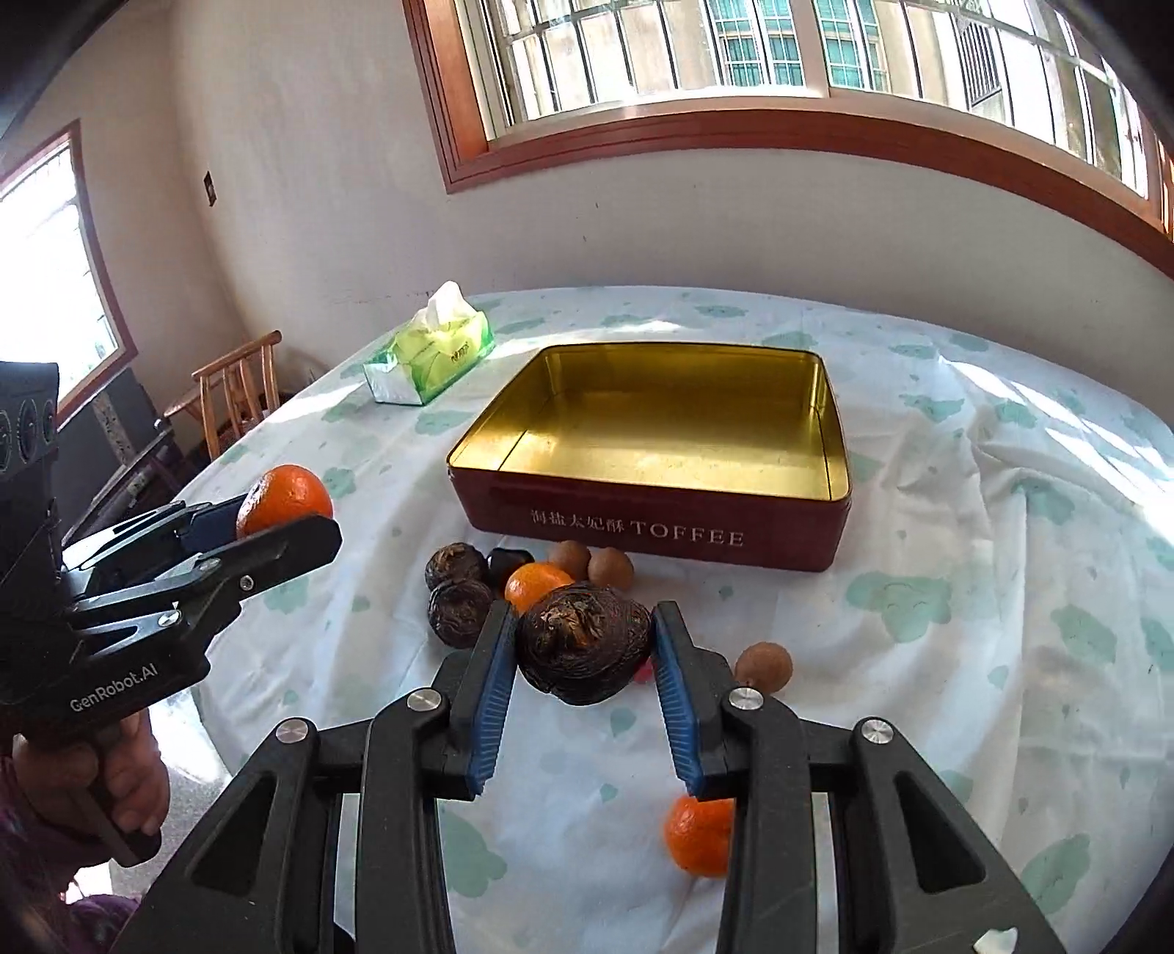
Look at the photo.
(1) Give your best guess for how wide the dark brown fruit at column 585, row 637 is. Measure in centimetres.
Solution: 3.2 centimetres
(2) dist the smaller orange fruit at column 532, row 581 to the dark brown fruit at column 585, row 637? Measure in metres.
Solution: 0.114 metres
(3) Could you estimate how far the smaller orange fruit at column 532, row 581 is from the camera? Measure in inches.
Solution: 8.5 inches
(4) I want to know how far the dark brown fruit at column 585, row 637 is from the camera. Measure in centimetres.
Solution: 10.5 centimetres
